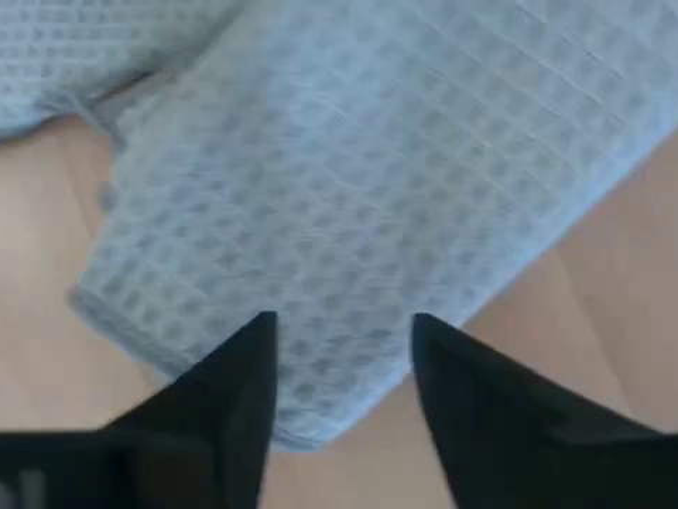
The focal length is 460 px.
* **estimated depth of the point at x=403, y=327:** 133 mm
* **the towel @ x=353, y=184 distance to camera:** 134 mm
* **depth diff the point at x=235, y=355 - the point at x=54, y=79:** -78 mm
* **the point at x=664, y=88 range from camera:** 123 mm
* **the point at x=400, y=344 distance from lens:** 133 mm
